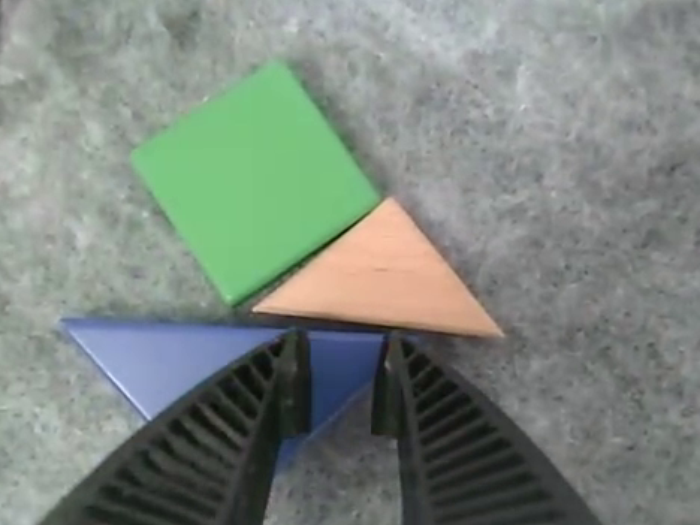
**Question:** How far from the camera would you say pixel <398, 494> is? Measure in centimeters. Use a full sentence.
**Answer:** The camera is separated from pixel <398, 494> by 13.7 centimeters.

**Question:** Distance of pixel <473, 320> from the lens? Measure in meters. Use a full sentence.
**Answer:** The camera sees pixel <473, 320> at a depth of 0.130 meters.

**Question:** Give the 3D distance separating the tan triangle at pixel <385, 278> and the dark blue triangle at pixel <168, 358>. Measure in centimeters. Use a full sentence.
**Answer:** Taking depth into account, the tan triangle at pixel <385, 278> and the dark blue triangle at pixel <168, 358> are 4.4 centimeters apart.

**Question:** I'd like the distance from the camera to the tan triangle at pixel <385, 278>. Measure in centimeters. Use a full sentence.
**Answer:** The depth of the tan triangle at pixel <385, 278> is 13.0 centimeters.

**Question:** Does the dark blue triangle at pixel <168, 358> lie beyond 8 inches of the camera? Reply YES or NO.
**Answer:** NO.

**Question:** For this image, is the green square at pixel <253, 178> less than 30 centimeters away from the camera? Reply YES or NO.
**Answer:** YES.

